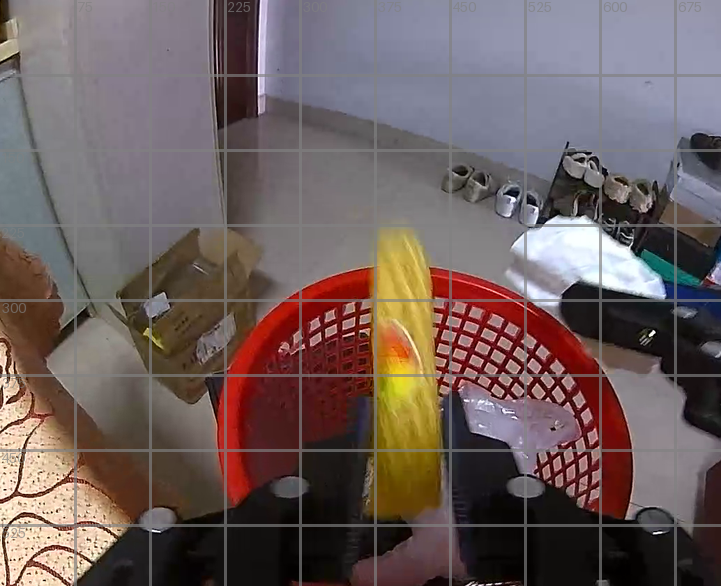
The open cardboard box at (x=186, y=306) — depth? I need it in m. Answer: Measured from the camera, the open cardboard box at (x=186, y=306) is 0.81 m away.
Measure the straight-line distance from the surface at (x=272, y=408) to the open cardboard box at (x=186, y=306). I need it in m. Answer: Measured point to point, the surface at (x=272, y=408) and the open cardboard box at (x=186, y=306) are 0.67 m apart.
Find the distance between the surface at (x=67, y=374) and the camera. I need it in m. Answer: The surface at (x=67, y=374) has a depth from the camera of 0.90 m.
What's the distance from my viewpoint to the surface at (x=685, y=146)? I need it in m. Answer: Measured from the camera, the surface at (x=685, y=146) is 1.14 m away.
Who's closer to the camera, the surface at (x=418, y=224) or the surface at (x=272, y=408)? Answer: Looking at the surface at (x=418, y=224) and the surface at (x=272, y=408), the camera sits closer to the surface at (x=272, y=408).
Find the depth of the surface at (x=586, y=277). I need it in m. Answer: The surface at (x=586, y=277) lies at roughly 0.13 m from the camera.
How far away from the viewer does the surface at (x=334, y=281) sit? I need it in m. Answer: From the lens, the surface at (x=334, y=281) is about 0.24 m away.
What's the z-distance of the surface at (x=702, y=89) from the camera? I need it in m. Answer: The camera is separated from the surface at (x=702, y=89) by 1.03 m.
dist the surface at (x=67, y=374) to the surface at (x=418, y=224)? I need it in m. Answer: A straight line from the surface at (x=67, y=374) to the surface at (x=418, y=224) would be 1.18 m long.
